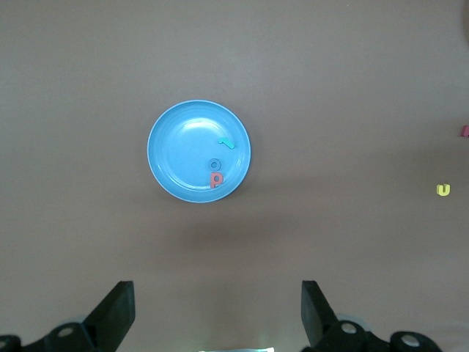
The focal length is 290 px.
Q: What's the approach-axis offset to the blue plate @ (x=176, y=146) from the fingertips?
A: Estimated 0.404 meters.
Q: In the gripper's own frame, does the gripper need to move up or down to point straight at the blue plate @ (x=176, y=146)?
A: Go up.
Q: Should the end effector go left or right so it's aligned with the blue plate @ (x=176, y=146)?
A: Left for the blue plate @ (x=176, y=146).
